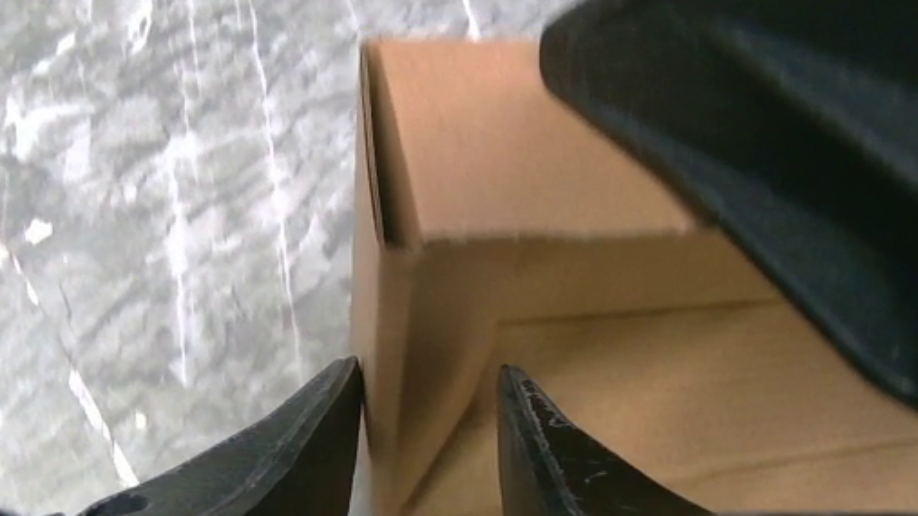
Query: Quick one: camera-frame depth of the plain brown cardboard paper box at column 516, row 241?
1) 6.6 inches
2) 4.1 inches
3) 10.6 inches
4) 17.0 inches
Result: 2
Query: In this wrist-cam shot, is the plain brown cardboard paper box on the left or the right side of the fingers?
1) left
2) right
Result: 2
